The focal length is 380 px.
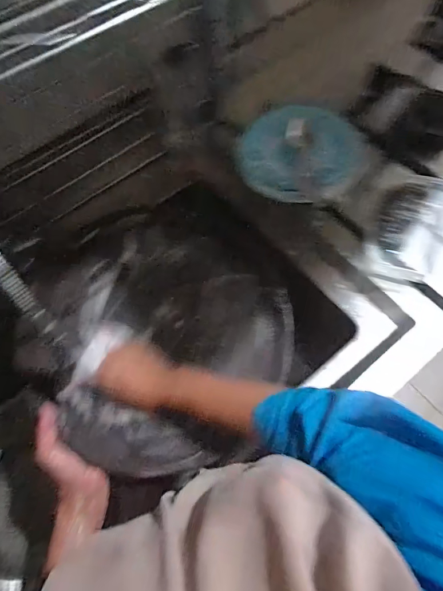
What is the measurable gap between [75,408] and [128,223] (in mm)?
258

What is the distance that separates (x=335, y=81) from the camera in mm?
776

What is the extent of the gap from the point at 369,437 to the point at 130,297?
34.9cm

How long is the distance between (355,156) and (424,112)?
0.538 feet

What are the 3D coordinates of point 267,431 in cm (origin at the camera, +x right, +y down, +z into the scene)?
(4.6, 13.6, 38.5)

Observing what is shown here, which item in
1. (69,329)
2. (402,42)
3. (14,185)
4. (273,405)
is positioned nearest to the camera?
(273,405)

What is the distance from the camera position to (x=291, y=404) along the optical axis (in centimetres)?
37.9

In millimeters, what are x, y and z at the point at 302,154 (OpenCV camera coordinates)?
(137, -238, 652)

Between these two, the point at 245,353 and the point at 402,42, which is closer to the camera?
the point at 245,353

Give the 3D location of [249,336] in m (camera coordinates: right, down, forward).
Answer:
(0.038, 0.055, 0.517)

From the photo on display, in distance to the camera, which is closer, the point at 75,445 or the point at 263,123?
the point at 75,445

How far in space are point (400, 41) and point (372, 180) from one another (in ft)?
1.354

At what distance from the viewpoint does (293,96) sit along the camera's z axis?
783mm

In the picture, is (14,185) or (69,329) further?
(14,185)

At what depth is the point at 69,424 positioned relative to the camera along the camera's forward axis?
489 millimetres

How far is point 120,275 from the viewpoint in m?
0.536

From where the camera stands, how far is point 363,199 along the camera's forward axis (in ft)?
1.974

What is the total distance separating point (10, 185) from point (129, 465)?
0.430m

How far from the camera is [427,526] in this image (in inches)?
8.58

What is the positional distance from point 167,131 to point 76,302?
0.365m

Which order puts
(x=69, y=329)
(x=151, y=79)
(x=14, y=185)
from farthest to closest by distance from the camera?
(x=151, y=79) > (x=14, y=185) > (x=69, y=329)

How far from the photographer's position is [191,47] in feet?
2.068

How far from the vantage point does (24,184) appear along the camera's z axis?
0.586 m
